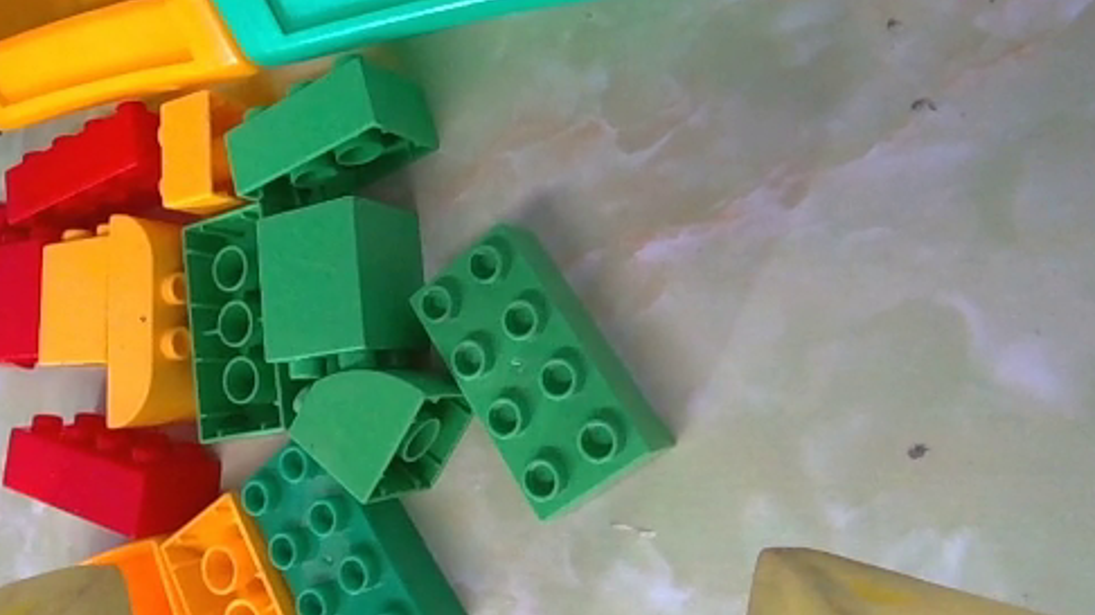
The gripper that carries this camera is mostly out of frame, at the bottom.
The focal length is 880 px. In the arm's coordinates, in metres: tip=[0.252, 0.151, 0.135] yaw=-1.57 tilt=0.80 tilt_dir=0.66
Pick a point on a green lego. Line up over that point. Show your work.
Green lego: at (541, 368)
Spot straight below the gripper: (731, 490)
Error right in the image ≈ -0.034 m
Error up in the image ≈ 0.027 m
Image right, in the arm's axes = (cos(yaw), sin(yaw)) = (cos(-1.57), sin(-1.57)) = (0.001, -1.000)
Image up, in the arm's axes = (-sin(yaw), cos(yaw)) = (1.000, 0.001)
Move = error right × image right + error up × image up = -0.034 × (0.001, -1.000) + 0.027 × (1.000, 0.001) = (0.027, 0.034) m
Target = tip + move = (0.252, 0.151) + (0.027, 0.034) = (0.279, 0.185) m
Distance to move = √(0.027² + 0.034²) = 0.043 m
Lined up already (within 0.02 m)? 0.043 ≥ 0.02, so no
